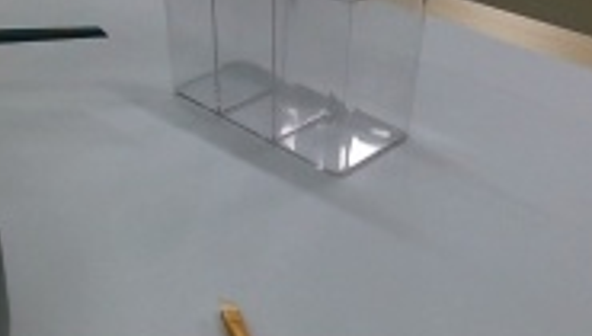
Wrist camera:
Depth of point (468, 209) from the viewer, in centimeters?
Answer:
30.8 centimeters.
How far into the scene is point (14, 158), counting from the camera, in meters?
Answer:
0.337 meters.
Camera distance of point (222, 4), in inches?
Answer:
13.1 inches.
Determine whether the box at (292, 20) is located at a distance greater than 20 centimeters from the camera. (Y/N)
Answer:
Y.
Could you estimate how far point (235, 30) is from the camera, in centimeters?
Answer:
33.3 centimeters.
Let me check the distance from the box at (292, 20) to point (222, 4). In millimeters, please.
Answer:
47 millimeters.
